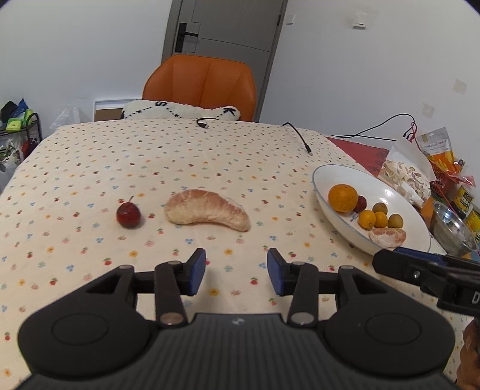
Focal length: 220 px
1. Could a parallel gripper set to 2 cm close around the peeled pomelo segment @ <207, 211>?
No
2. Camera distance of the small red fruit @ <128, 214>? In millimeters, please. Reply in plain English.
The small red fruit @ <128, 214> appears at a camera distance of 194 mm.
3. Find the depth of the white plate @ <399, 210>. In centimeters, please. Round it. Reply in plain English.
The white plate @ <399, 210> sits 30 cm from the camera.
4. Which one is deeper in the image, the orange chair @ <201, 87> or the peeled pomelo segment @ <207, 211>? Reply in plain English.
Of the pair the peeled pomelo segment @ <207, 211> and the orange chair @ <201, 87>, the one farther out is the orange chair.
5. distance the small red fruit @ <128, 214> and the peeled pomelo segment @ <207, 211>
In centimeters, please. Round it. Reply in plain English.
A straight line from the small red fruit @ <128, 214> to the peeled pomelo segment @ <207, 211> would be 8 cm long.
